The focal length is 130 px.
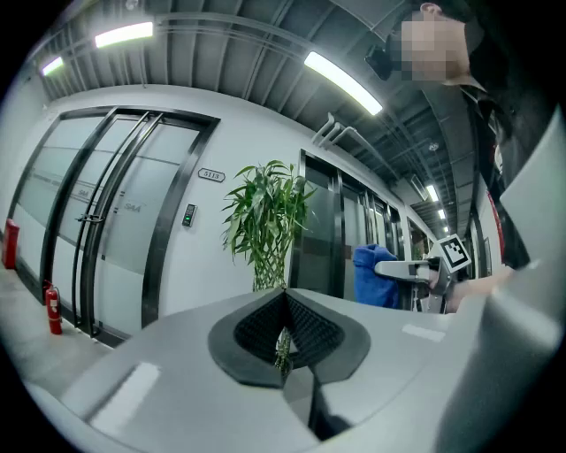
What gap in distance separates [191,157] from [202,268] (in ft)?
3.468

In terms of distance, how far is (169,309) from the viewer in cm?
76.4

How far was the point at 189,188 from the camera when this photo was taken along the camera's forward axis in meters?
1.050

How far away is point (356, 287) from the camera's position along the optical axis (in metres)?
0.213

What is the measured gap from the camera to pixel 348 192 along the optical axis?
6.855ft

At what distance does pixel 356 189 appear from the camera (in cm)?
219.0

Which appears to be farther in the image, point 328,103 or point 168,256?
point 328,103

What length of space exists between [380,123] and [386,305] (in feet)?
8.540

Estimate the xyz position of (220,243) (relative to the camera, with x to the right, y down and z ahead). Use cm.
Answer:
(-51.9, 16.6, 106.3)

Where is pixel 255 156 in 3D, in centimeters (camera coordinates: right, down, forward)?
(-30.6, -77.4, 140.5)

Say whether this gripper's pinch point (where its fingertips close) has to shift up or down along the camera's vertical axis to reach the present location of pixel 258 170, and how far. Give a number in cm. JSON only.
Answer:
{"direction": "up", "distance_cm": 38.1}

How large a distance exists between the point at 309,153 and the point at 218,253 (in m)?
1.708

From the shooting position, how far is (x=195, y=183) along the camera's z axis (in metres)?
1.083

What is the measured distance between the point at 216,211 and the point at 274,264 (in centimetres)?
71.5

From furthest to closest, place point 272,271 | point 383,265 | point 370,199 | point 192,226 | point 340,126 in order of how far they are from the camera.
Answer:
point 370,199, point 340,126, point 192,226, point 272,271, point 383,265

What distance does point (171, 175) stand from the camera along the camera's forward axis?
3.411ft

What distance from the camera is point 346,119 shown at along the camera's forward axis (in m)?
1.742

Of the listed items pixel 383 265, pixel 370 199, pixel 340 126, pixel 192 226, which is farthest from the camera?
pixel 370 199

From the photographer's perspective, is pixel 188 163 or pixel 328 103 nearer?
pixel 188 163

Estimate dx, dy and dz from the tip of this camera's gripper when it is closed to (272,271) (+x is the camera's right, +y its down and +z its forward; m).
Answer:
(-0.062, 0.222, 0.642)

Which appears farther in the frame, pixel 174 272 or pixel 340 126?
pixel 340 126

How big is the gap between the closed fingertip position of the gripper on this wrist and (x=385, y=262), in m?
0.198

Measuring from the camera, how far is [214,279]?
97.6 cm

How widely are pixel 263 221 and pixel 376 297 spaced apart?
0.657m

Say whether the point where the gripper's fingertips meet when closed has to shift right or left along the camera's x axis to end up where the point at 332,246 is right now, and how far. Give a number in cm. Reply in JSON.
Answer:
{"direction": "right", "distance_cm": 65.0}

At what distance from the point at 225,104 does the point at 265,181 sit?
176.3 centimetres

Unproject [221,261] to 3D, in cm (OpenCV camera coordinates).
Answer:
(-50.3, 31.1, 103.3)
